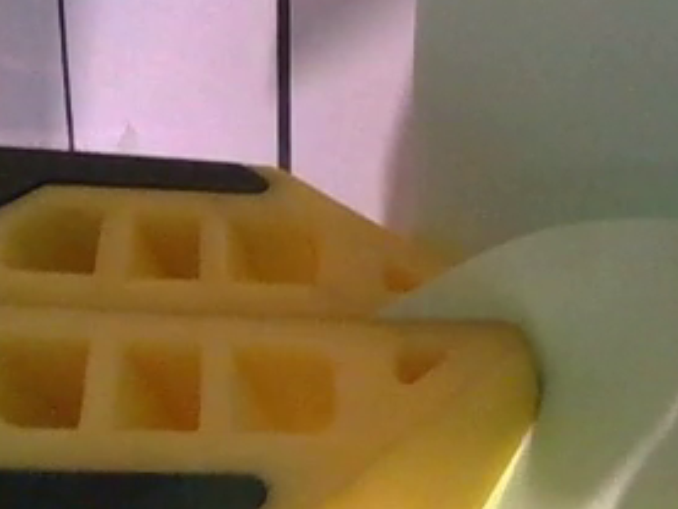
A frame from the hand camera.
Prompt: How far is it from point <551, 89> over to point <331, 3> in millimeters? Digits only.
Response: 44

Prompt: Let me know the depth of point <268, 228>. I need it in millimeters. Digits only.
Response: 115

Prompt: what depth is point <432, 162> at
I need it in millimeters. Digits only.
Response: 123

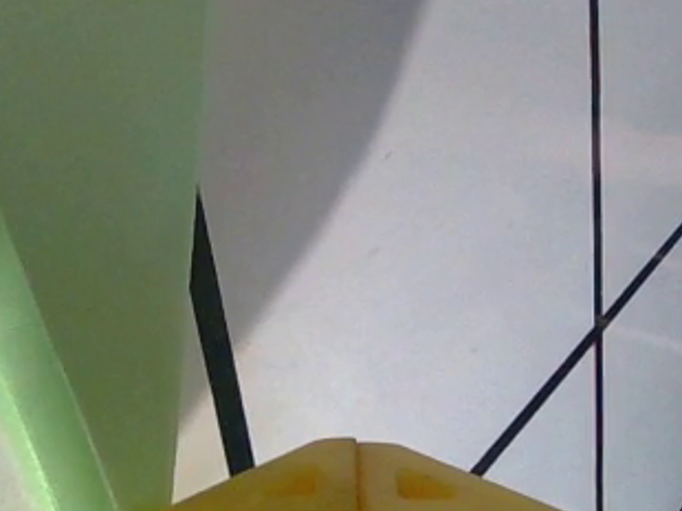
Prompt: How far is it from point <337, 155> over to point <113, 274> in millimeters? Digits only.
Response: 35

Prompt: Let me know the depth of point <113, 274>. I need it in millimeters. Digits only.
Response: 83

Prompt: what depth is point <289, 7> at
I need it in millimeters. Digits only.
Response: 95

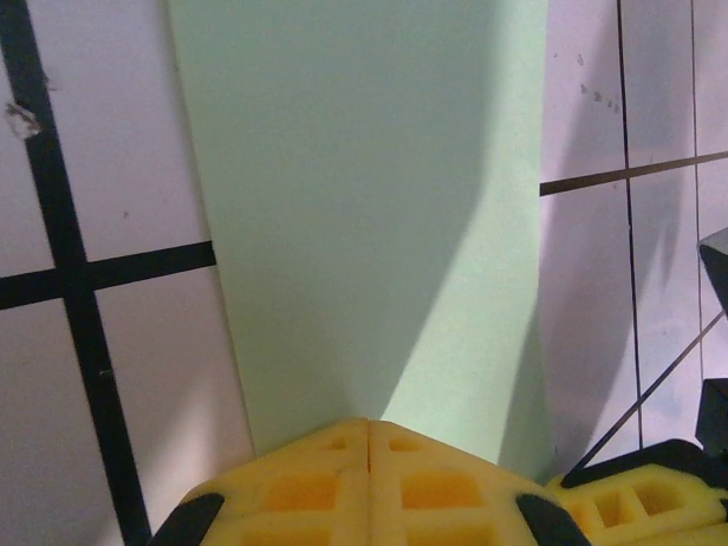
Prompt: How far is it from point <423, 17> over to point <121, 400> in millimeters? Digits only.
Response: 100

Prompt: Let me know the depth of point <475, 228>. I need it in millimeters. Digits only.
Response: 123

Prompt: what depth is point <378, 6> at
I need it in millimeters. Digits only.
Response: 98

